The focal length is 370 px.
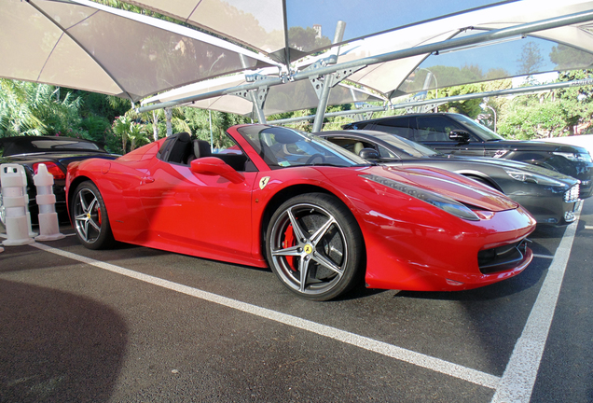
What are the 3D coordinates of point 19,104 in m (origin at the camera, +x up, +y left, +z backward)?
(4.28, 12.29, -16.31)

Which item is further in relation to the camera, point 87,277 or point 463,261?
point 87,277

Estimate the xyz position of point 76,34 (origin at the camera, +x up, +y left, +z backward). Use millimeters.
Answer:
(4586, 6016, -10086)

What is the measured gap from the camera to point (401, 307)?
2.32 metres

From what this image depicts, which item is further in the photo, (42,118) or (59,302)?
(42,118)

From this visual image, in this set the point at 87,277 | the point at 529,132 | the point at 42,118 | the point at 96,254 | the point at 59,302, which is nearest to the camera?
the point at 59,302

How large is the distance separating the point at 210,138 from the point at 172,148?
3041 centimetres

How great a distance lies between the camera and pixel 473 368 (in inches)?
64.6

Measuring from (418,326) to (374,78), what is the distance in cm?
1540

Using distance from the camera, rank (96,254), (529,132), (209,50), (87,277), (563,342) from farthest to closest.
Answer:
1. (529,132)
2. (209,50)
3. (96,254)
4. (87,277)
5. (563,342)

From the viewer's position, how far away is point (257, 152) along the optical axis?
281cm

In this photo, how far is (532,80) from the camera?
4347cm

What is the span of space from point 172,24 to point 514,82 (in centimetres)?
4986

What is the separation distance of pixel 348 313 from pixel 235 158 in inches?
58.1

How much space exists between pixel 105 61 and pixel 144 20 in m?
2.72

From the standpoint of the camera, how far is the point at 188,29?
10016 mm

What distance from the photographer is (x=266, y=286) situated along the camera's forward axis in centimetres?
270

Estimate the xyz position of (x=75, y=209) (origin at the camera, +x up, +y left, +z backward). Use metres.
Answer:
(-0.09, 2.44, -4.06)

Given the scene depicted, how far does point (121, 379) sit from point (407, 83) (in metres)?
16.5

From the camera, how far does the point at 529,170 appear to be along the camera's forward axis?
13.6ft

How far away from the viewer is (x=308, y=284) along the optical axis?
2457 mm

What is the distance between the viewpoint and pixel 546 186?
390 cm
